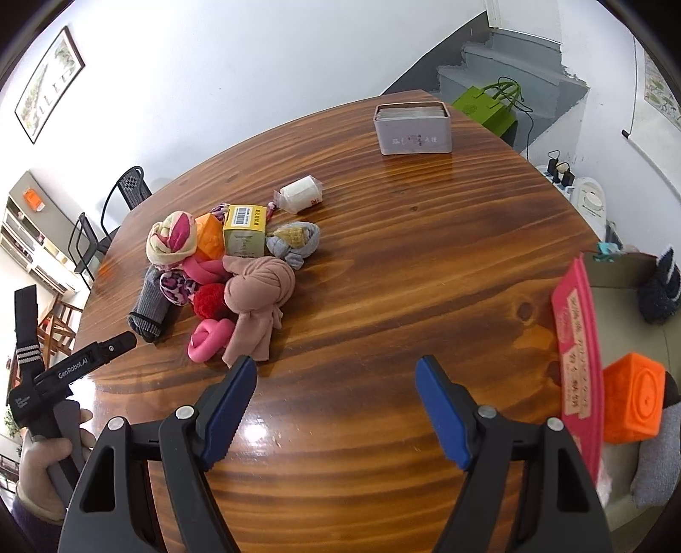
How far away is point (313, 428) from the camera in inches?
7.19

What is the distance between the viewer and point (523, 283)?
19.2cm

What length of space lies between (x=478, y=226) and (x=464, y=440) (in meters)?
0.235

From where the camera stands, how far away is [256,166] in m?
0.454

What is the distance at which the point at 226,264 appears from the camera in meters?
0.253

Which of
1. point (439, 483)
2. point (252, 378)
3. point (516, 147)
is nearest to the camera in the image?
point (252, 378)

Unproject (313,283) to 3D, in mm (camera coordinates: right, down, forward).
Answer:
(-22, -7, 258)

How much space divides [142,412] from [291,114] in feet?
6.096

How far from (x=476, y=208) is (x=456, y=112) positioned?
31.7 centimetres

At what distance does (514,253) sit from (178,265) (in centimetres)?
35.2

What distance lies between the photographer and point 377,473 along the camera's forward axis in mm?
151

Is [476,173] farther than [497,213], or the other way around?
[476,173]

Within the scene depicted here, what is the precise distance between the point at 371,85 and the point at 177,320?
5.916 feet

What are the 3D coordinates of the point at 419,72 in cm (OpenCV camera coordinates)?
(56.2, -145.6, 122.2)

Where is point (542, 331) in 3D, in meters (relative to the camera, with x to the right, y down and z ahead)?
(0.171, 0.034, 0.164)

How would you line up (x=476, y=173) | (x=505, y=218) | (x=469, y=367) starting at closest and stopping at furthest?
(x=469, y=367) → (x=505, y=218) → (x=476, y=173)

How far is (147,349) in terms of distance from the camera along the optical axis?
0.930 ft

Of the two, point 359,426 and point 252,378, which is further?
point 359,426

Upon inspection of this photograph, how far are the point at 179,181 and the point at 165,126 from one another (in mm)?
1478

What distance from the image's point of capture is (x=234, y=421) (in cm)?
8.4

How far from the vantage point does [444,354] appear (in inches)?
7.26

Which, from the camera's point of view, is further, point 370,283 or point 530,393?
point 370,283

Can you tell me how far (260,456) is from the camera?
0.585 feet
